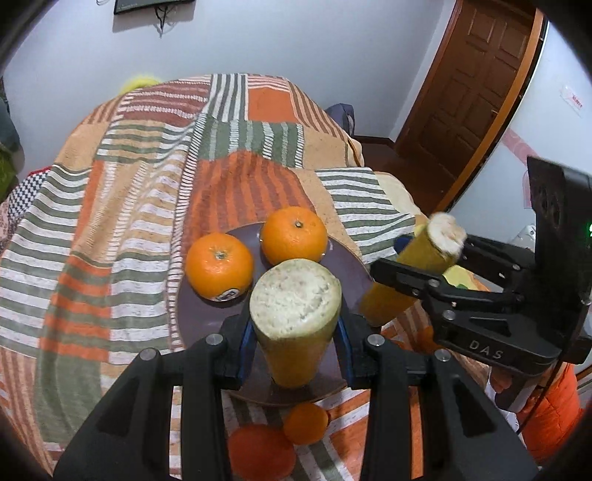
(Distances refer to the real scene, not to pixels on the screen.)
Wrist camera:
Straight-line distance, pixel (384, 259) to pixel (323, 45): one hundred forty-nine centimetres.
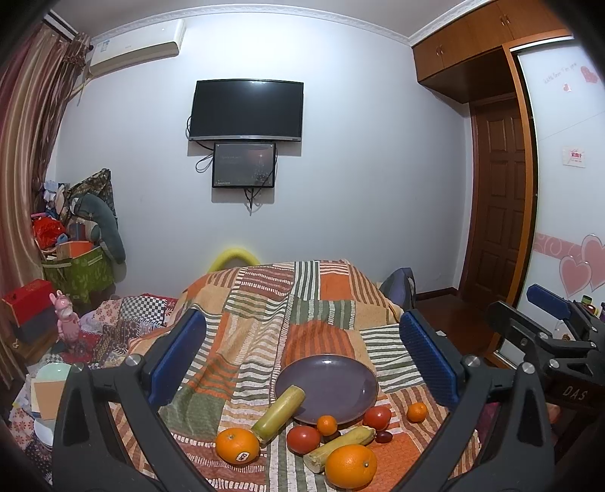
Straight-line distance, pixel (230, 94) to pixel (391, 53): one hundred forty-four centimetres.
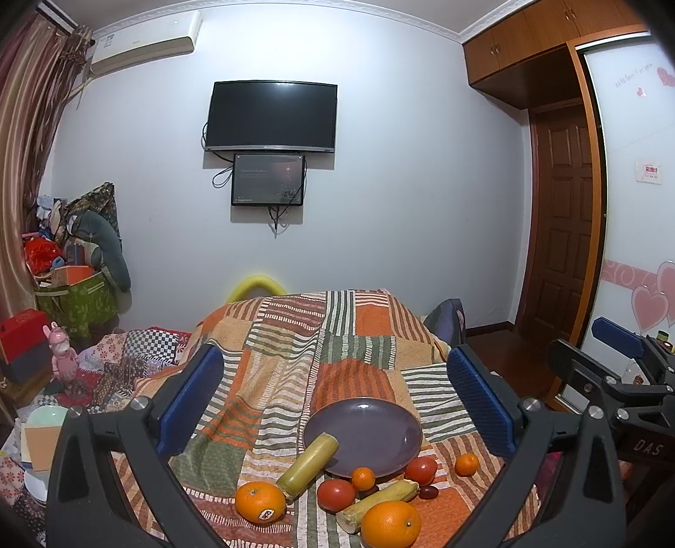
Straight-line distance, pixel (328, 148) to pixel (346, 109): thirty-one centimetres.
